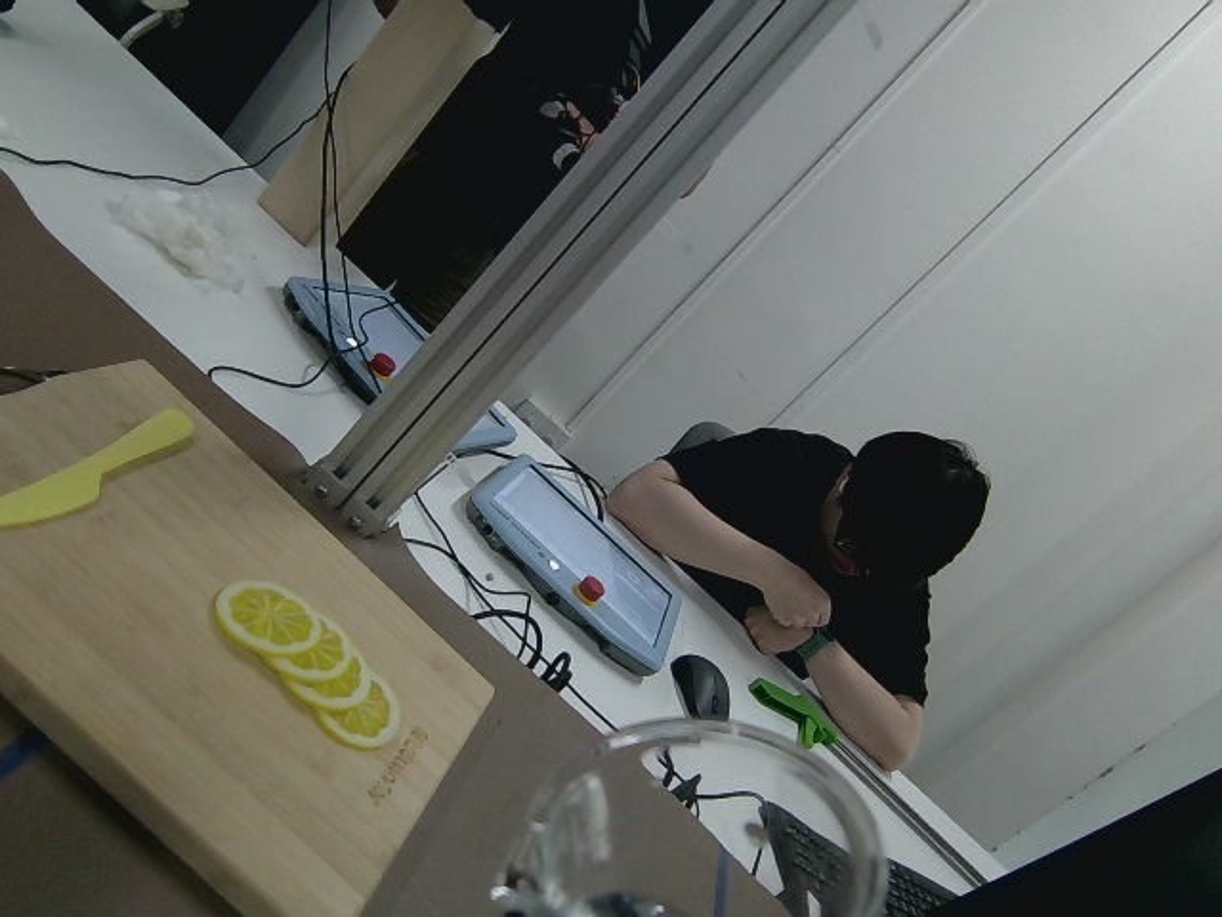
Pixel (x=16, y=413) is 1.9 cm above the table.
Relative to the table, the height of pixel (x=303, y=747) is 1.8 cm.
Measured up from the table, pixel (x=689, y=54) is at 39.3 cm.
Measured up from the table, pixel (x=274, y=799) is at 1.8 cm.
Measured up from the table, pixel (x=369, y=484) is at 3.8 cm.
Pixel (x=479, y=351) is 16.6 cm above the table.
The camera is 37.1 cm above the table.
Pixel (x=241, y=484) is 1.6 cm above the table.
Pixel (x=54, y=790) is 0.0 cm above the table.
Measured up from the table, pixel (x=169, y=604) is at 1.8 cm.
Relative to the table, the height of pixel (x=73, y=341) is 0.0 cm.
